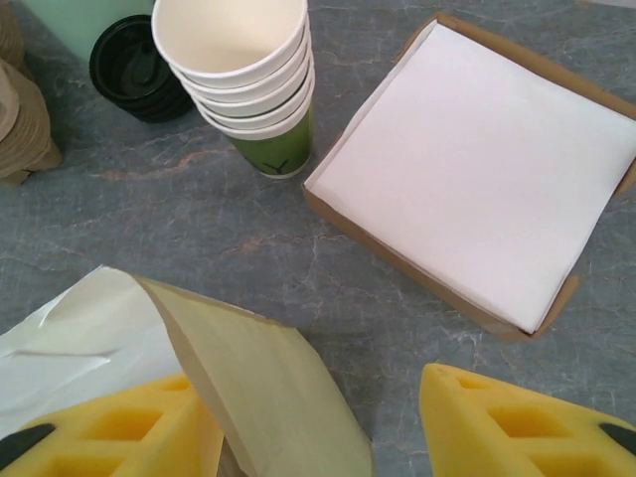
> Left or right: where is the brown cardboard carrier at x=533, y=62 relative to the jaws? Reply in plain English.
Relative to the end effector, the brown cardboard carrier at x=533, y=62 falls on the right.
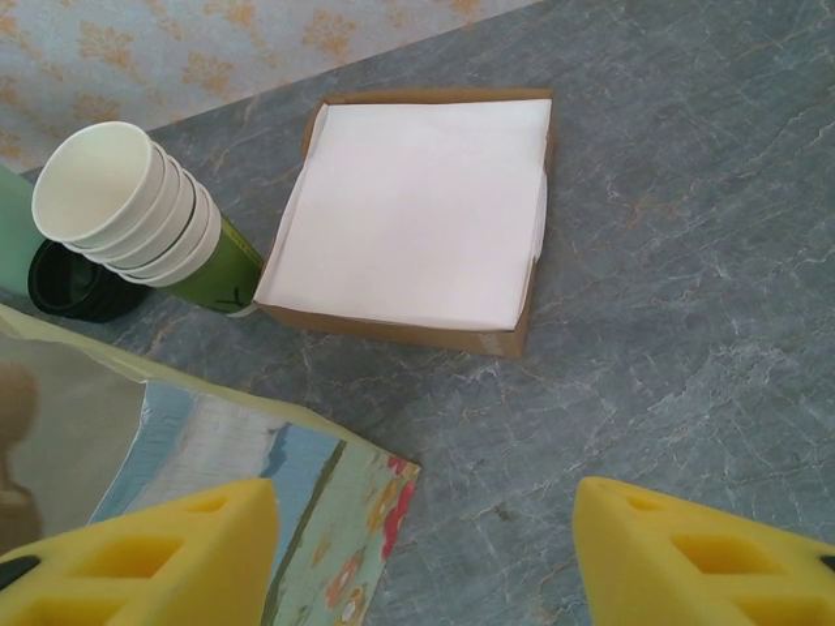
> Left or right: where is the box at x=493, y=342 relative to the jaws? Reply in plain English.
Relative to the end effector, the box at x=493, y=342 falls on the right.
